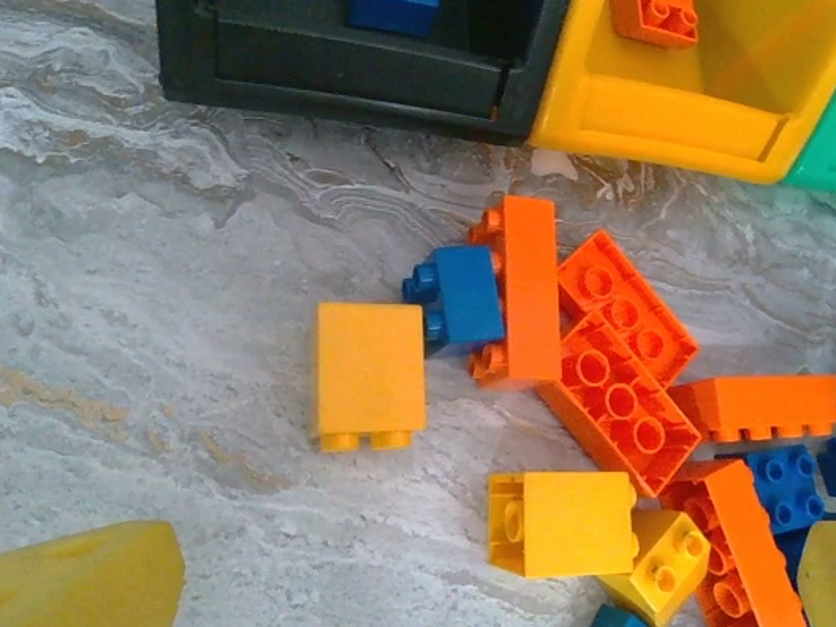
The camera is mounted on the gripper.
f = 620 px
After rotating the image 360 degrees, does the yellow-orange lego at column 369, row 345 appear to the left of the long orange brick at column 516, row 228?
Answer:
Yes
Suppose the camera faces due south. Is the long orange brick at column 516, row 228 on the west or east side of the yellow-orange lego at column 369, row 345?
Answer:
West
